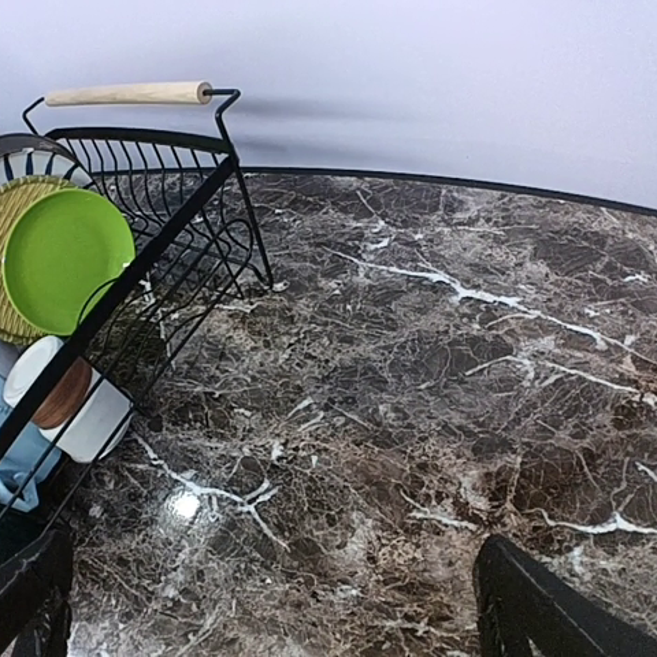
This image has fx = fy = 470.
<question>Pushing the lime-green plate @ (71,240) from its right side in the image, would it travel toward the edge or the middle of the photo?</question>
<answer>the edge</answer>
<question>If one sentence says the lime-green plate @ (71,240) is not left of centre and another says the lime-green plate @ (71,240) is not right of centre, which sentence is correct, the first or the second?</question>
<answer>the second</answer>
